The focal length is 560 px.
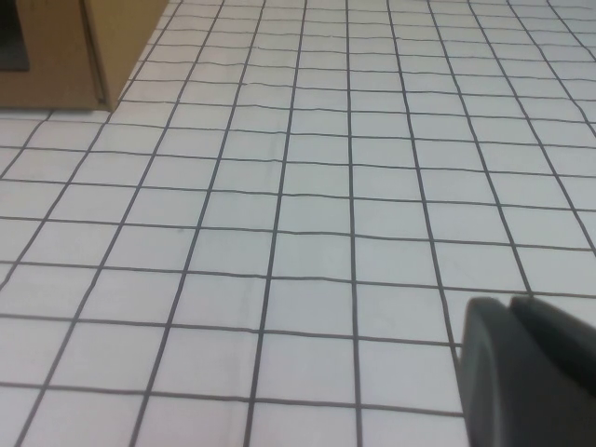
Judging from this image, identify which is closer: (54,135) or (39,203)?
(39,203)

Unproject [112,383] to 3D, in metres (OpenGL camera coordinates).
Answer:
(-0.082, -0.071, -0.260)

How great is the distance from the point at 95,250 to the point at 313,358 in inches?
5.73

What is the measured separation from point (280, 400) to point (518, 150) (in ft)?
0.881

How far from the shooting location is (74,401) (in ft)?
0.829

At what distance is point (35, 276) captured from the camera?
0.313m

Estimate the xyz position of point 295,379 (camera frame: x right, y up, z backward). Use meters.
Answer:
(0.002, -0.070, -0.262)

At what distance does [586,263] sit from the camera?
1.057 feet

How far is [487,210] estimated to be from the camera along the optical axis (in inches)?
14.10

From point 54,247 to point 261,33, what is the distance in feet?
1.115

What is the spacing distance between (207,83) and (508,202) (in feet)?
0.889

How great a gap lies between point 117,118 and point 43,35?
76 millimetres

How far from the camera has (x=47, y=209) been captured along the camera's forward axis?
1.177 ft

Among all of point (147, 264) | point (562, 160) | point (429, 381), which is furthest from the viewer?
point (562, 160)

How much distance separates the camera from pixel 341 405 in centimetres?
25.1

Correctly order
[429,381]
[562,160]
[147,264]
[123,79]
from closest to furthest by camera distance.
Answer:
[429,381]
[147,264]
[562,160]
[123,79]

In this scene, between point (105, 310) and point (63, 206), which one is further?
point (63, 206)

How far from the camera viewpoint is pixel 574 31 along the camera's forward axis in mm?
583

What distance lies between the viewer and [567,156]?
1.331 feet

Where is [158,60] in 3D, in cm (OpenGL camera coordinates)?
(-12.2, 15.8, -52.6)

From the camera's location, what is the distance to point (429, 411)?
25.0 centimetres

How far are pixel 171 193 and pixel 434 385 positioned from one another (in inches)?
8.08

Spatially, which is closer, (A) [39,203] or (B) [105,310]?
(B) [105,310]
